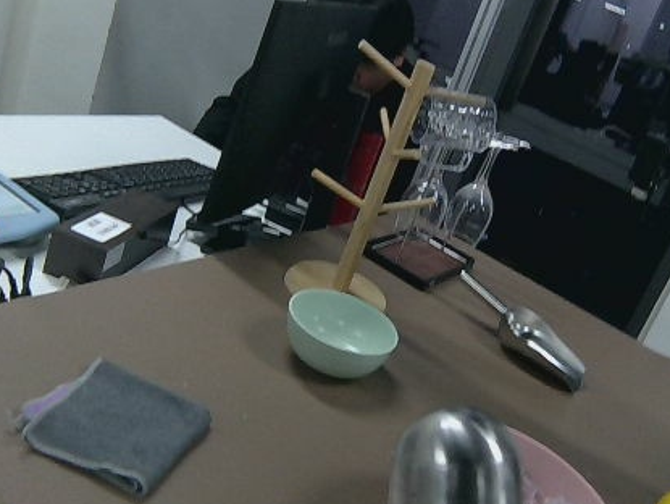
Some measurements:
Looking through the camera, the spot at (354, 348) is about 91.0 centimeters away.
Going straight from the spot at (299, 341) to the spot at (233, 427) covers 13.8 centimeters.
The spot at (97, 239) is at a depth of 104.5 centimeters.
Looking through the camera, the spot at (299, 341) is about 83.6 centimeters away.
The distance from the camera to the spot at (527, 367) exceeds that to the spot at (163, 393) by 33.0 centimeters.
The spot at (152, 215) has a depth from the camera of 117.4 centimeters.
